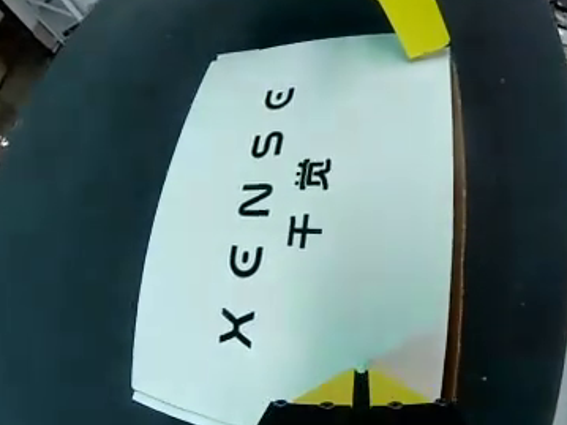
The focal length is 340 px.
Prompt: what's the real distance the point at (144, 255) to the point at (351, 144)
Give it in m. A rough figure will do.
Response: 0.15 metres

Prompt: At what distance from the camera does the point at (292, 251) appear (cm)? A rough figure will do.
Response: 13 centimetres

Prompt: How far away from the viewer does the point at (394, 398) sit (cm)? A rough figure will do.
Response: 8 centimetres

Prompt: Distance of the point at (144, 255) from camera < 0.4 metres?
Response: yes

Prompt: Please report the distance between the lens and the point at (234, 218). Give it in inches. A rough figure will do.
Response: 6 inches

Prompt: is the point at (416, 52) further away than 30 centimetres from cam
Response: no

